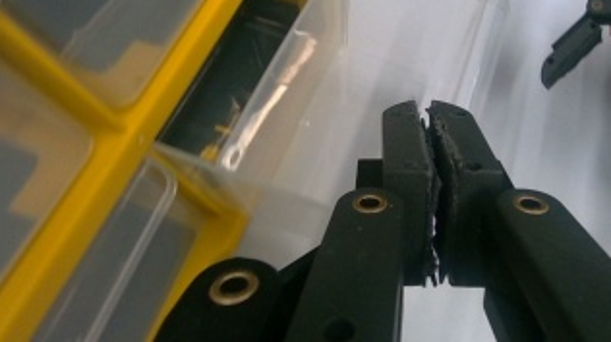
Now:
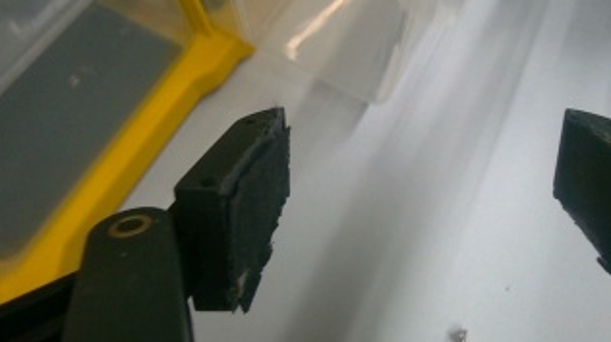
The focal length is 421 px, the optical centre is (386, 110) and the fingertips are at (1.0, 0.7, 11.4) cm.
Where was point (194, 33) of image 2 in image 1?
[202, 215]
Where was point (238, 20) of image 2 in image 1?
[235, 194]
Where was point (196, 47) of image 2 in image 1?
[205, 225]
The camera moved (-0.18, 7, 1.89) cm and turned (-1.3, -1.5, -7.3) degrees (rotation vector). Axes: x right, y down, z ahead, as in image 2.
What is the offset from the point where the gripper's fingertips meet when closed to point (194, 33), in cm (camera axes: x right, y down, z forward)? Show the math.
In image 1: (202, 215)
Lens distortion: small
With the camera's turn undone = (202, 215) rotated by (1.3, 1.5, 7.3) degrees = (205, 181)
Parallax in y = 181 - 33 = 148 px
Pixels from centre = 181 - 110 = 71 px
Depth = (focal length · move down - pixels from centre · move ahead) / parallax = (421 · 7 - 71 · 1.89) / 148 = (2947 - 134.19) / 148 = 2812.81 / 148 = 19.0 cm
Right of the camera = (x - centre x) · depth / focal length = (194 - 386) · 19.0 / 421 = -8.7 cm
Down from the camera = (y - centre y) · depth / focal length = (33 - 110) · 19.0 / 421 = -3.5 cm
From the fingertips = (right, down, depth) - fingertips = (-8.7, -3.5, 19.0) - (1.0, 0.7, 11.4) = (-9.7, -4.2, 7.6) cm
Is that point where the fingertips would close? no
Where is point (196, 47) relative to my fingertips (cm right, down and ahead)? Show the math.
In image 1: (205, 225)
Lens distortion: small
With the camera's turn undone = (205, 225) rotated by (1.3, 1.5, 7.3) degrees = (207, 191)
Parallax in y = 191 - 47 = 144 px
Pixels from centre = 191 - 110 = 81 px
Depth = (focal length · move down - pixels from centre · move ahead) / parallax = (421 · 7 - 81 · 1.89) / 144 = (2947 - 153.09) / 144 = 2793.91 / 144 = 19.4 cm
Right of the camera = (x - centre x) · depth / focal length = (196 - 386) · 19.4 / 421 = -8.8 cm
Down from the camera = (y - centre y) · depth / focal length = (47 - 110) · 19.4 / 421 = -2.9 cm
From the fingertips = (right, down, depth) - fingertips = (-8.8, -2.9, 19.4) - (1.0, 0.7, 11.4) = (-9.8, -3.6, 8.0) cm
Is that point where the fingertips would close? no
